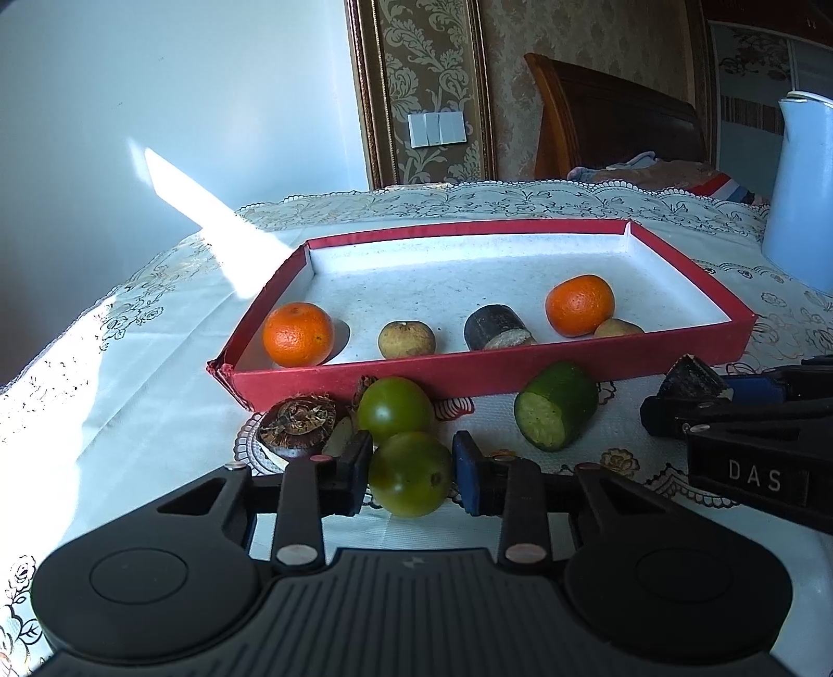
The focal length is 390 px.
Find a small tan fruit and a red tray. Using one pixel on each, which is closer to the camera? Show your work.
Small tan fruit: pixel (406, 340), depth ~ 20.5 cm
Red tray: pixel (521, 367), depth ~ 18.1 cm
Comparison: 18.1 < 20.5
Closer to the camera: red tray
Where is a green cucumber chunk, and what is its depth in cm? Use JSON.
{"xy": [556, 414], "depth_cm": 15.2}
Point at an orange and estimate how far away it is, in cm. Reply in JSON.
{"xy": [298, 335], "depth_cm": 21.1}
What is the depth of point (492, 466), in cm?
10.7
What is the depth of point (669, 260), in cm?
26.7
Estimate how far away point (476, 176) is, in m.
1.020
